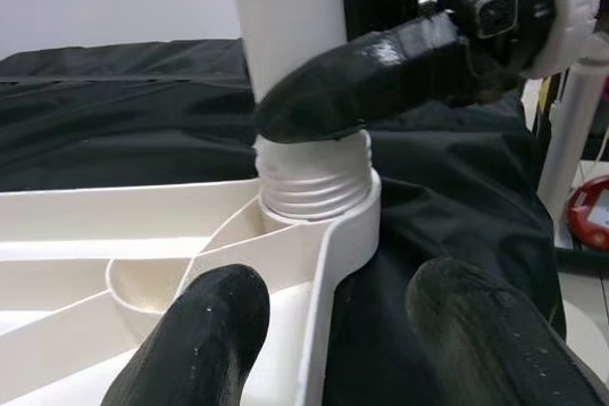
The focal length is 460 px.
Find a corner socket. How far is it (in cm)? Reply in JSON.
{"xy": [317, 195], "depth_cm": 17.0}
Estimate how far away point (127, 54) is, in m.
0.485
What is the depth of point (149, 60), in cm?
45.5
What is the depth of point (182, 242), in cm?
22.0
